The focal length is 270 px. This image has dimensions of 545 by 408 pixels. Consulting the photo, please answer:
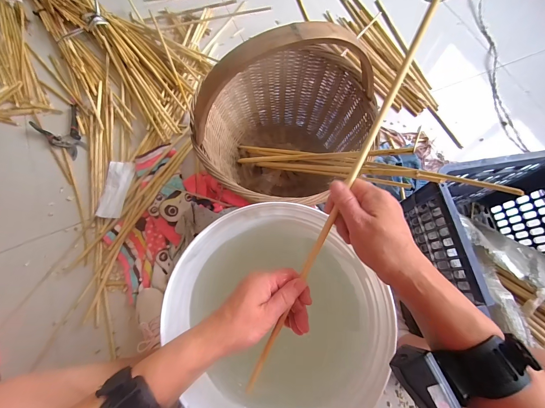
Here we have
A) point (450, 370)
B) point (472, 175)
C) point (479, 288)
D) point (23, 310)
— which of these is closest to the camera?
point (450, 370)

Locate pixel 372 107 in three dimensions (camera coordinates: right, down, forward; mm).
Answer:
(225, -217, 599)

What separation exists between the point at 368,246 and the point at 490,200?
0.709 m

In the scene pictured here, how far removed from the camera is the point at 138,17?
3.390 ft

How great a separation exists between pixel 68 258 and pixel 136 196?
248mm

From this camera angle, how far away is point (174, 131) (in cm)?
85.2

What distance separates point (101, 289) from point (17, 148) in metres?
0.571

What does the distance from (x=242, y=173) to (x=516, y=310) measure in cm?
66.7

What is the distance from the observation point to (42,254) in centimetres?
75.9

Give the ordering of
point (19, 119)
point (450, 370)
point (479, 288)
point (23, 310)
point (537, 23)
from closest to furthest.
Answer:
point (450, 370)
point (479, 288)
point (23, 310)
point (19, 119)
point (537, 23)

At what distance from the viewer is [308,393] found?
1.405ft

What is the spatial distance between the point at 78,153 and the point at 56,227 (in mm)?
246

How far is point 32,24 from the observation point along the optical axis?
3.380ft

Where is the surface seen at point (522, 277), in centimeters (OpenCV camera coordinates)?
(46.8, 13.8, 50.1)

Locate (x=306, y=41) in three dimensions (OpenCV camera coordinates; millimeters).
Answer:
(50, -241, 395)

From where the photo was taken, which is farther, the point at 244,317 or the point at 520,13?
the point at 520,13

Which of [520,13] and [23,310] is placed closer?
[23,310]

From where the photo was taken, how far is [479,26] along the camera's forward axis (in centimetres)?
100.9

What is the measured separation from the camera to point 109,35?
971 millimetres

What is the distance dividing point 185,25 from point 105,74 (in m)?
0.340

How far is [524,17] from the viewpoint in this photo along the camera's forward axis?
116.3cm

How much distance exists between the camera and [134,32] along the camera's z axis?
0.985 metres

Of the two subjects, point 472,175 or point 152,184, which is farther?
point 152,184
